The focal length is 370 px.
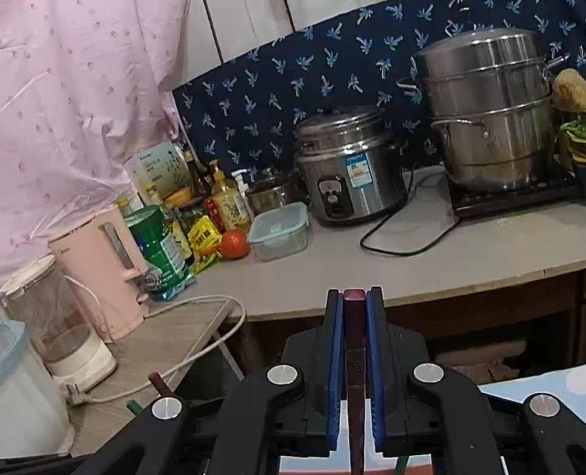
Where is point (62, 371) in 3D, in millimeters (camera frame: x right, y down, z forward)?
(-434, 249, 560)

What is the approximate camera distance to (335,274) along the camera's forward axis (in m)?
0.723

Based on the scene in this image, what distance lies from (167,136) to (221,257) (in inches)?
21.32

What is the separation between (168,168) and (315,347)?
1.194 metres

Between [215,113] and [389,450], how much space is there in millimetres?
1257

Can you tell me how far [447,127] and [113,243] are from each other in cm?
72.6

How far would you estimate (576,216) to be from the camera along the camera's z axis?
0.558 meters

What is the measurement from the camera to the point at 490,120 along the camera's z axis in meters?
0.600

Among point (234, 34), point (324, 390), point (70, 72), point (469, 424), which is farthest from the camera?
point (234, 34)

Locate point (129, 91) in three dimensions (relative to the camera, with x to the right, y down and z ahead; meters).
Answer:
(-0.517, -0.428, 1.003)

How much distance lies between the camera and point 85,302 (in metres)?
0.663

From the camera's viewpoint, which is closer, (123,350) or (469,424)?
(469,424)

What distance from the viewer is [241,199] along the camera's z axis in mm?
1111

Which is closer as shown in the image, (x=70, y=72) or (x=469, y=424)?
(x=469, y=424)

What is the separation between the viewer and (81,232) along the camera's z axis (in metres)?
0.655

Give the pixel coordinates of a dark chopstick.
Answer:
(355,413)

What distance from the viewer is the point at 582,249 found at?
0.475 meters

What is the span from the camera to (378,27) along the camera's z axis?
2.957ft
